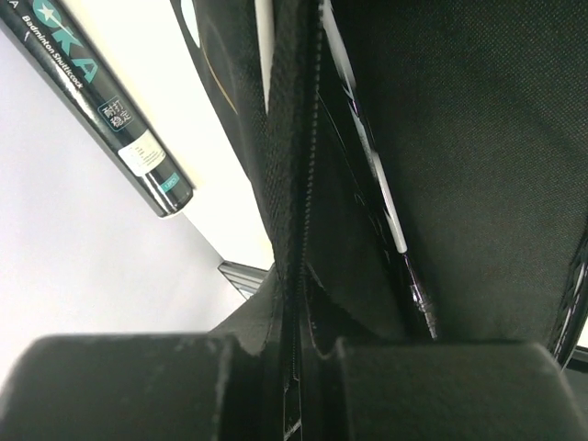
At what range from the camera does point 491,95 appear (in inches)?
6.98

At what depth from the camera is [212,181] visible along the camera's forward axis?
1.616 feet

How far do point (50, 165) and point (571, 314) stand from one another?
0.73 metres

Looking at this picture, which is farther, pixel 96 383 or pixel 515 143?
pixel 515 143

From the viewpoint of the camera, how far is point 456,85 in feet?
0.60

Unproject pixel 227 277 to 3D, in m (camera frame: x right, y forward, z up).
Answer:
(-0.156, 0.827, -0.119)

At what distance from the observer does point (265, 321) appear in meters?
0.08

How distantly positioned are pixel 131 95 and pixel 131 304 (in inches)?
16.83

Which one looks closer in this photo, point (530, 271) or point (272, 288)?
point (272, 288)

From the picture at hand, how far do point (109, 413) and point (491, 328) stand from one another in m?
0.32

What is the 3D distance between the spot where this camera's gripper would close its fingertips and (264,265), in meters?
0.47

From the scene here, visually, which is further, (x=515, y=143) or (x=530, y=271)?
(x=530, y=271)

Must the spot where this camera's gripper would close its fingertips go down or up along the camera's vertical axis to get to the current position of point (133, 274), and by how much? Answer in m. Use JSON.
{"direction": "down", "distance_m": 0.079}

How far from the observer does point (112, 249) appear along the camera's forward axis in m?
0.68

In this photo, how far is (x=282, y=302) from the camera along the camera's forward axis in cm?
9.7

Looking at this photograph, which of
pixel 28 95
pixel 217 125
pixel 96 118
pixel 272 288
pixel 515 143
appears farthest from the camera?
pixel 28 95

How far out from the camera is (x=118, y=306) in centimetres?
69.2

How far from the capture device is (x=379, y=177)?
0.24m

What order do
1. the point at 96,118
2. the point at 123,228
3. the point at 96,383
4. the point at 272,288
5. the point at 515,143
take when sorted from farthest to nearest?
the point at 123,228 > the point at 96,118 > the point at 515,143 > the point at 272,288 > the point at 96,383

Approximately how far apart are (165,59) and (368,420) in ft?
1.29

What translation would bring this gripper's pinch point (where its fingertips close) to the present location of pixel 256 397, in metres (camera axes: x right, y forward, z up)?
(-0.004, -0.097, -0.008)

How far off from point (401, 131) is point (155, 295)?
661mm

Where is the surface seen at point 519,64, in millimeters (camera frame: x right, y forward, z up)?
(103, 163, 74)

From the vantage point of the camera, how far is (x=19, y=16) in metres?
0.37

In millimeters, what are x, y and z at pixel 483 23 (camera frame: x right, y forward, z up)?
(85, 159, 91)

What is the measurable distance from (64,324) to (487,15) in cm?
74.1

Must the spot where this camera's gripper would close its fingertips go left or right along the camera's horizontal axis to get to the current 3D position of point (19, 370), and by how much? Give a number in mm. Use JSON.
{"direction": "left", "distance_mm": 24}
